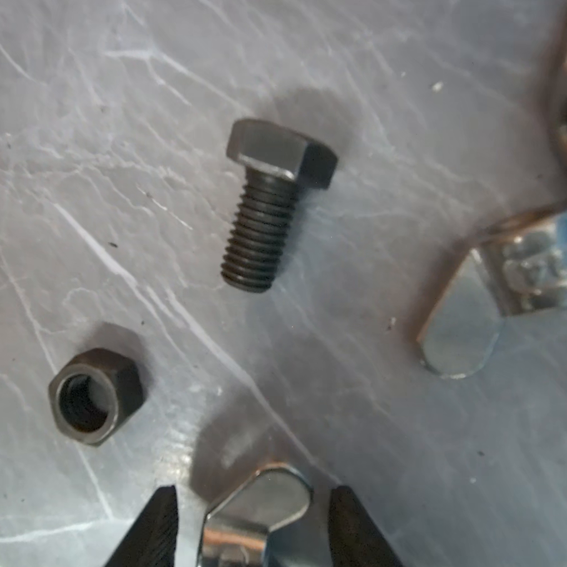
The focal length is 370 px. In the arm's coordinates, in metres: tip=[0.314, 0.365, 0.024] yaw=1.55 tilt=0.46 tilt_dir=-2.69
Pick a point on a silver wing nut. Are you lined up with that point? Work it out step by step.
Silver wing nut: pixel (250, 538)
Going straight down, the gripper lands at: (249, 507)
Offset right in the image: about 0.002 m
Offset up in the image: about -0.003 m
Image right, in the arm's axes = (cos(yaw), sin(yaw)) = (cos(1.55), sin(1.55)) = (0.021, 1.000)
Image up, in the arm's axes = (-sin(yaw), cos(yaw)) = (-1.000, 0.021)
Move = offset right * image right + offset up * image up = 0.002 * (0.021, 1.000) + (-0.003) * (-1.000, 0.021) = (0.003, 0.002) m
New position = tip + move = (0.314, 0.365) + (0.003, 0.002) = (0.317, 0.367) m
Distance to move = sqrt(0.003^2 + 0.002^2) = 0.004 m
Lined up (within 0.02 m)? 0.004 < 0.02, so yes
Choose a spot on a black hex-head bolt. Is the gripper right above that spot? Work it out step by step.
Black hex-head bolt: pixel (269, 206)
Going straight down, the gripper lands at: (249, 507)
Offset right in the image: about 0.007 m
Offset up in the image: about 0.068 m
Image right, in the arm's axes = (cos(yaw), sin(yaw)) = (cos(1.55), sin(1.55)) = (0.021, 1.000)
Image up, in the arm's axes = (-sin(yaw), cos(yaw)) = (-1.000, 0.021)
Move = offset right * image right + offset up * image up = 0.007 * (0.021, 1.000) + 0.068 * (-1.000, 0.021) = (-0.068, 0.008) m
New position = tip + move = (0.314, 0.365) + (-0.068, 0.008) = (0.246, 0.373) m
Distance to move = sqrt((-0.068)^2 + 0.008^2) = 0.068 m
Lined up (within 0.02 m)? 0.068 >= 0.02, so no
